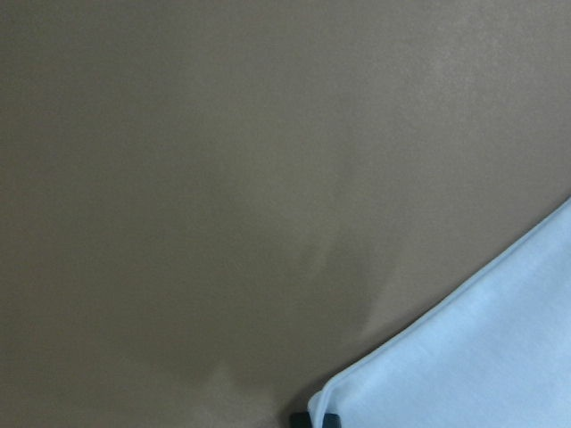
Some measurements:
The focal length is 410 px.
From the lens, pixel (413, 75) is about 16.2 cm away.
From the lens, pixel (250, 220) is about 15.2 cm away.
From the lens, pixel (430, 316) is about 16.9 cm away.
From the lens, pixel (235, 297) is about 15.2 cm away.
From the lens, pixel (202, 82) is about 14.7 cm away.
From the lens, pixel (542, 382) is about 18.0 cm away.
